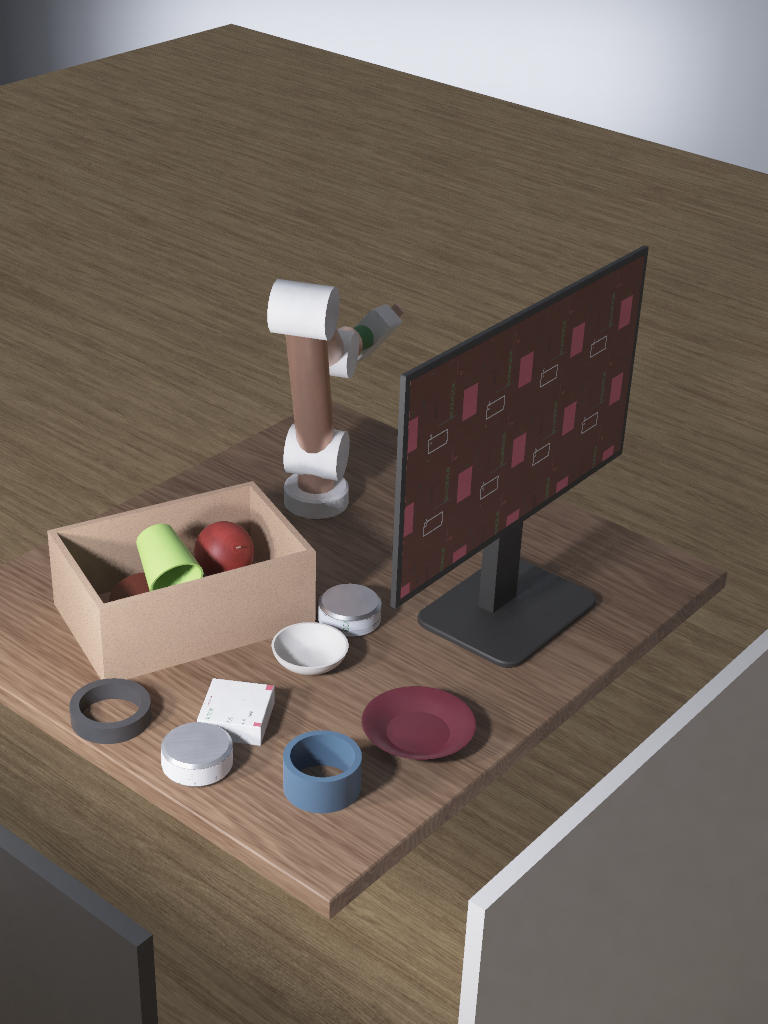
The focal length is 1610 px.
- Estimate how far from the lens the box @ (239, 709) is.
[A] 1.98 m [B] 1.20 m [C] 3.27 m [D] 5.39 m
- [A]
- Need depth of the cup @ (166, 558) from the camera.
[A] 2.09 m [B] 1.39 m
- [A]
- How far is the can @ (350, 609) from where the picture was taken?
[A] 2.16 m [B] 1.07 m
- [A]
